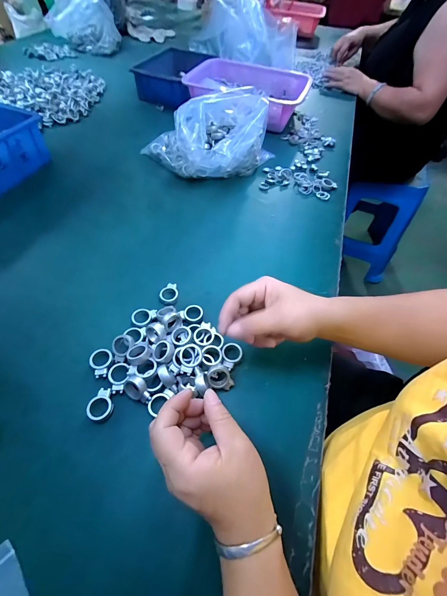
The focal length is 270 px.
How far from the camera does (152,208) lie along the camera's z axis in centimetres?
51.6

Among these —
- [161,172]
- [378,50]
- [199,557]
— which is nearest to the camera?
[199,557]

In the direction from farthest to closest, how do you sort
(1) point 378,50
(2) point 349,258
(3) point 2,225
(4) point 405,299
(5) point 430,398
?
(2) point 349,258
(1) point 378,50
(3) point 2,225
(4) point 405,299
(5) point 430,398

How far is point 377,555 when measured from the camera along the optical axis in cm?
16.4

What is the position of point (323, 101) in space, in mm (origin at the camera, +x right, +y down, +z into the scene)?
(310, -609, 842)

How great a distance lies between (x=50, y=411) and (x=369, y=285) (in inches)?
55.56

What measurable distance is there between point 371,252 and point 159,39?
1.281m

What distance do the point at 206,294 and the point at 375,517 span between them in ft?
0.956

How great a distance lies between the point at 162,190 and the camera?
1.801 feet

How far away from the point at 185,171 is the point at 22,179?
0.314 m

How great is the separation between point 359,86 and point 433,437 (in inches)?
40.96

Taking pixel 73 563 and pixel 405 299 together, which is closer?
pixel 73 563

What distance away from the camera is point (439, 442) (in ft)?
0.592

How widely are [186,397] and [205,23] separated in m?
1.706

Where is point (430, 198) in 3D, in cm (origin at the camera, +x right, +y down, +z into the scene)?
(134.8, -64.9, 176.8)

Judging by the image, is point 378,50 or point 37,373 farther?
point 378,50

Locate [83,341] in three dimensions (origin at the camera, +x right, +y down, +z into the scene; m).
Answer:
(-0.179, 0.056, 0.347)

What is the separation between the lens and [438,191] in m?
1.811

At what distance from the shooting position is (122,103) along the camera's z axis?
0.781 meters

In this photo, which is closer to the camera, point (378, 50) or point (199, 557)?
point (199, 557)

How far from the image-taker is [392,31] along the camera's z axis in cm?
78.5

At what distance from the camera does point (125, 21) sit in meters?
1.055

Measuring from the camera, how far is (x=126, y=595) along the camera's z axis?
0.762 feet
